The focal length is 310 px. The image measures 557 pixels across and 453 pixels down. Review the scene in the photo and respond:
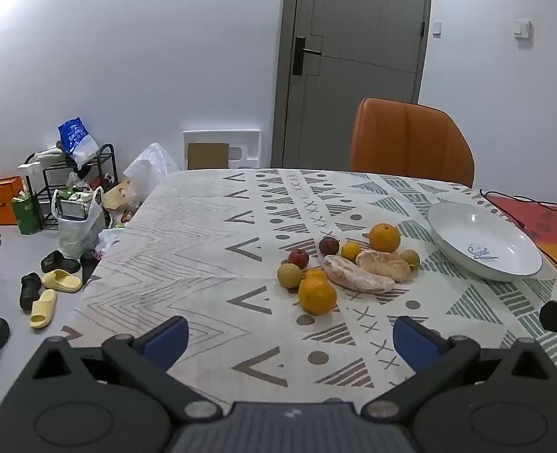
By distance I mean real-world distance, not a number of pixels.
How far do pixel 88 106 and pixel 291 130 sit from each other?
4.208 feet

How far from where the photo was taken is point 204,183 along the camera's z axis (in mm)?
566

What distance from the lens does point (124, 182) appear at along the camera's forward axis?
1663 millimetres

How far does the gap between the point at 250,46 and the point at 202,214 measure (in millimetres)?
1443

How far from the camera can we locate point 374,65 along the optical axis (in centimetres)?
160.2

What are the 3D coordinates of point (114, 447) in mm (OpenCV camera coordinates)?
(-32, 41, 41)

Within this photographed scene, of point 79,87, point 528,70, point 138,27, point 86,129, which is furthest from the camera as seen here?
point 86,129

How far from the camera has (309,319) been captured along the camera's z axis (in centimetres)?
29.0

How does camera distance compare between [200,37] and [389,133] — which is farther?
[200,37]

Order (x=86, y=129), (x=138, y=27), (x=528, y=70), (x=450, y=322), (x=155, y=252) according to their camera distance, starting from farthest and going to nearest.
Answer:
1. (x=86, y=129)
2. (x=138, y=27)
3. (x=528, y=70)
4. (x=155, y=252)
5. (x=450, y=322)

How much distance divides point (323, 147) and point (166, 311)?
5.553 feet

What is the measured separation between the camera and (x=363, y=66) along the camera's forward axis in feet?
5.263

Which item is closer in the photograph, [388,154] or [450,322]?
[450,322]

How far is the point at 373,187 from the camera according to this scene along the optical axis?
0.590 meters

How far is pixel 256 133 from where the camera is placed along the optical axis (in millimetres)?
1752

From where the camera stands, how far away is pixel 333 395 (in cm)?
21.5

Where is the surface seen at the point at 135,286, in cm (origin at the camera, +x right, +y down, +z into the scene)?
(-15.7, 6.3, 31.0)

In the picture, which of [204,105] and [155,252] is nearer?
[155,252]

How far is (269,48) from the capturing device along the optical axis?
1.531 meters

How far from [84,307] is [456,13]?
75.34 inches

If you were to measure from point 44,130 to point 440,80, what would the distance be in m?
2.459

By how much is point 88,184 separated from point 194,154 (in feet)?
2.301

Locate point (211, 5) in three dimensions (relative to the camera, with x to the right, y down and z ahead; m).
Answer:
(-0.380, -1.223, 1.363)
